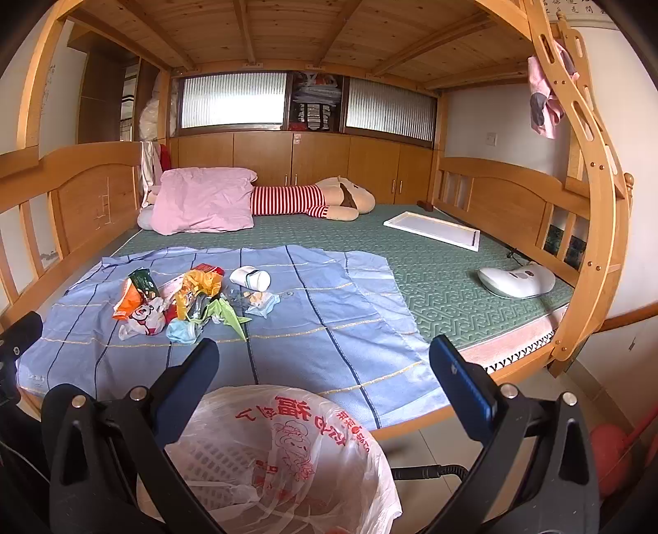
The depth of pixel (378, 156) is 64 inches.
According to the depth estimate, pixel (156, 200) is 37 inches from the camera.
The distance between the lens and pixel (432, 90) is 55 inches.
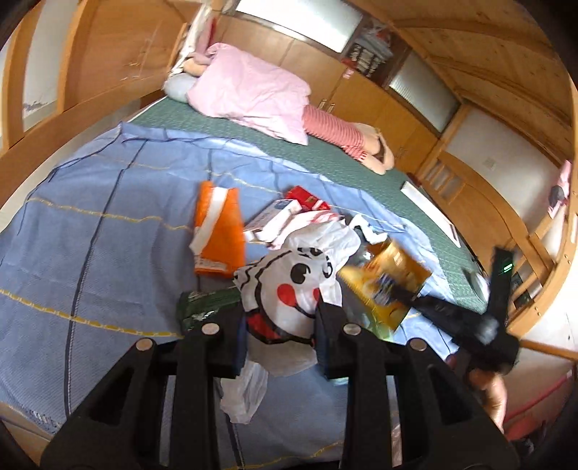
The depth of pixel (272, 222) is 13 inches.
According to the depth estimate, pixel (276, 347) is 4 inches from the camera.
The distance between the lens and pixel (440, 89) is 45 inches.
